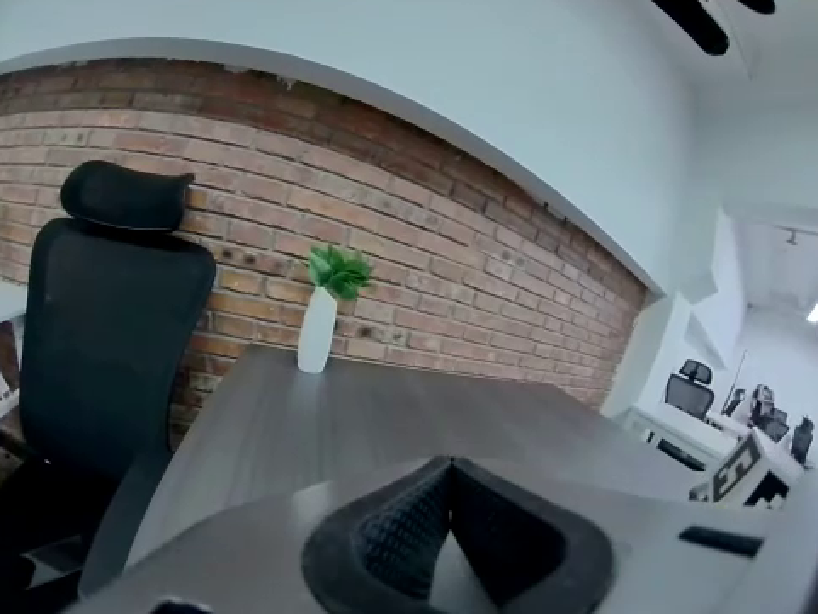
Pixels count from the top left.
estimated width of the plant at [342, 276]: 14.0 centimeters
